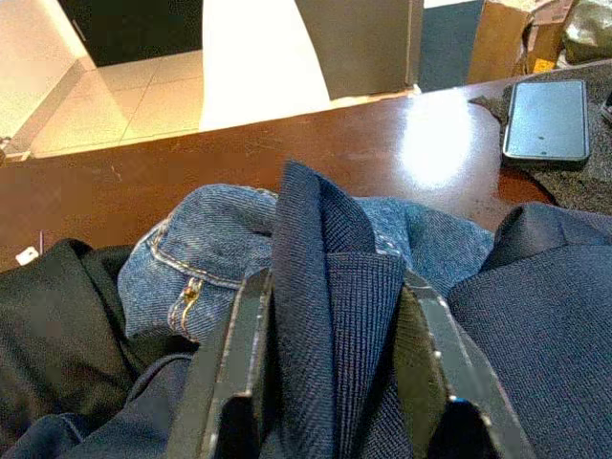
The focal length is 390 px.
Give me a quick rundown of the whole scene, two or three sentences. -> A gripper is holding a fold of dark navy ribbed fabric over a dark brown wooden table. Blue denim, a black cloth and more navy fabric are piled around it, and a phone-like device sits on a dark cloth at the upper right. Behind the table there's a light tiled floor and some brown cardboard.
For this image, is the camera closer to the spot at (x=455, y=415) or not, when compared with the spot at (x=429, y=195)? Reply YES or NO. -> YES
Identify whichever of the spot at (x=539, y=295) and the phone at (x=545, y=120) lies farther from the camera. -> That would be the phone at (x=545, y=120).
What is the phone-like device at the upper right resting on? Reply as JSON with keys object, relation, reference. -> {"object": "phone-like device", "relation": "on", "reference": "dark grey cloth"}
The spot at (x=228, y=401) is how far from the navy garment at (x=334, y=324)? -> Close to 2.8cm.
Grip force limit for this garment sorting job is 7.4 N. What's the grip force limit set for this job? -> 7.4 N
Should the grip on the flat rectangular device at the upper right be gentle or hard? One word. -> Gentle
Estimate the distance that separates the spot at (x=479, y=187) and the spot at (x=539, y=295). -> They're about 30.9cm apart.
